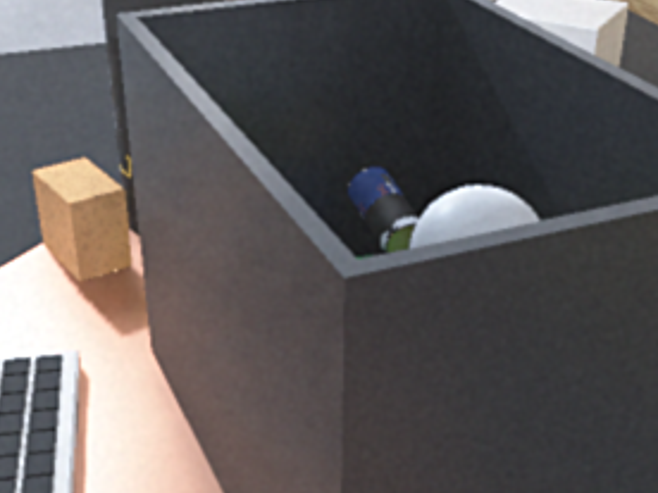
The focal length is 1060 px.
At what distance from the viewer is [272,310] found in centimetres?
41.5

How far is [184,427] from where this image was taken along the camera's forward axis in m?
0.616

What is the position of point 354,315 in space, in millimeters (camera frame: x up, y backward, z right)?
(-23, -345, 8)

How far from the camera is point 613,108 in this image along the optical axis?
503 mm

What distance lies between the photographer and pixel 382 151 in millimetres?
675

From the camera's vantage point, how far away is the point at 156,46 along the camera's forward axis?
53.1 centimetres

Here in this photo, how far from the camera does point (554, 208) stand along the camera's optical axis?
56.6 cm

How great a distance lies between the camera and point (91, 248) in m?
0.752

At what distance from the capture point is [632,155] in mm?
496

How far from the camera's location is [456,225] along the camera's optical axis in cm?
40.8
